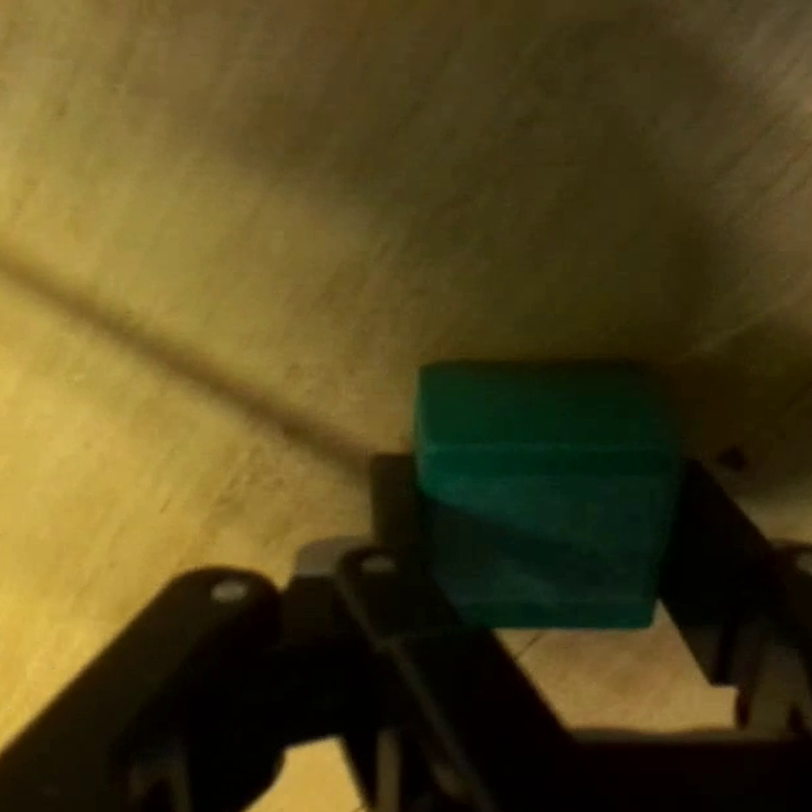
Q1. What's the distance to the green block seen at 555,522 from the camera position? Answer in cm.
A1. 14.9 cm.

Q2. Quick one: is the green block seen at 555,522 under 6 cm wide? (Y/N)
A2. Y.

